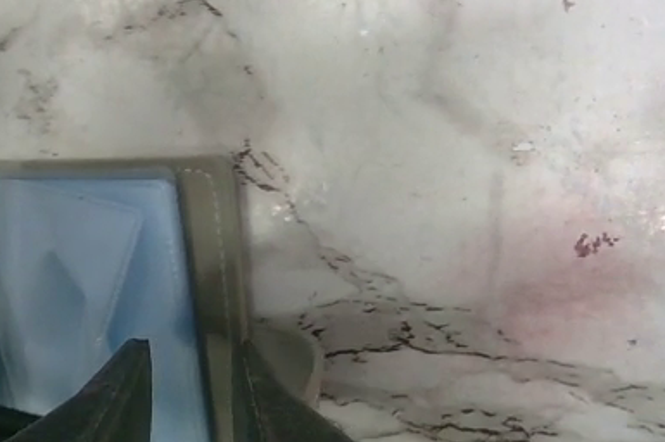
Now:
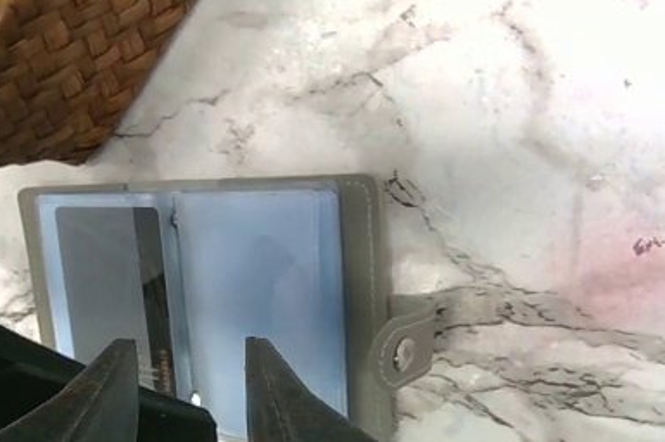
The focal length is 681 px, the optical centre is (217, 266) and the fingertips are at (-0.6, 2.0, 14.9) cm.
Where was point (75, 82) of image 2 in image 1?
out of view
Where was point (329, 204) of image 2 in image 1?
[164, 198]
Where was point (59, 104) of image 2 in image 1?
out of view
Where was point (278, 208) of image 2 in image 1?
[100, 201]
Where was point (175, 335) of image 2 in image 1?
out of view
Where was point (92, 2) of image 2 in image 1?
out of view
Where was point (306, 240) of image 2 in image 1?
[139, 245]
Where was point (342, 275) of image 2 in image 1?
[190, 292]
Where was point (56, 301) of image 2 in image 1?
out of view
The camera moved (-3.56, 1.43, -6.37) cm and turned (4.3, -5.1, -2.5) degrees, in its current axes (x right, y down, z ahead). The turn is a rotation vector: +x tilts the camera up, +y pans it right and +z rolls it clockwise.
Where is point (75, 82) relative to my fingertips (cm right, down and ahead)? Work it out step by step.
In image 1: out of view, so can't triangulate
Depth ≈ 22.3 cm
Right of the camera = (x - centre x) · depth / focal length = (75 - 217) · 22.3 / 681 = -4.6 cm
Down from the camera = (y - centre y) · depth / focal length = (82 - 266) · 22.3 / 681 = -6.0 cm
Offset = (right, down, depth) - fingertips = (-4.6, -6.0, 22.3) - (-0.6, 2.0, 14.9) = (-4.0, -8.0, 7.4) cm
Would the fingertips close on that exact spot? no
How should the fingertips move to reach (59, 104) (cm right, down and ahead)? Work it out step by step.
In image 1: out of view, so can't triangulate
Depth ≈ 22.7 cm
Right of the camera = (x - centre x) · depth / focal length = (59 - 217) · 22.7 / 681 = -5.3 cm
Down from the camera = (y - centre y) · depth / focal length = (104 - 266) · 22.7 / 681 = -5.4 cm
Offset = (right, down, depth) - fingertips = (-5.3, -5.4, 22.7) - (-0.6, 2.0, 14.9) = (-4.7, -7.4, 7.8) cm
Would the fingertips close on that exact spot? no
